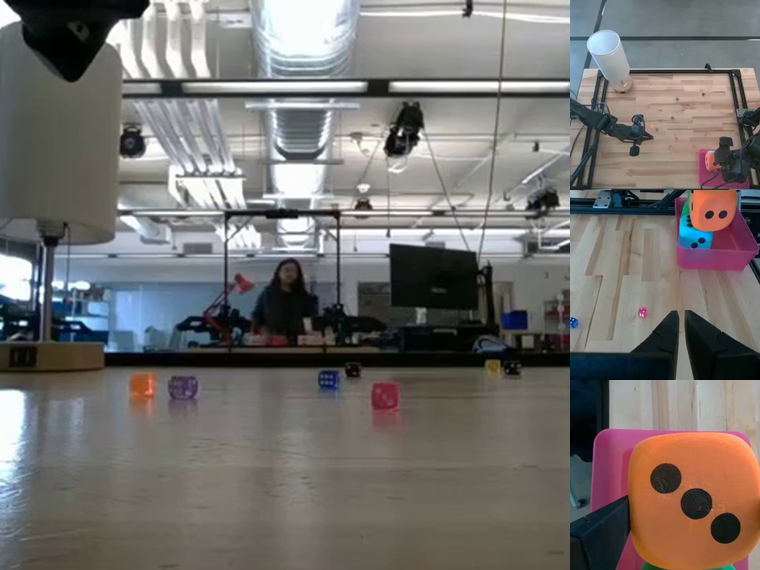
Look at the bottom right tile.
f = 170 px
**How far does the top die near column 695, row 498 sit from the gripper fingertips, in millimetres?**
14 millimetres

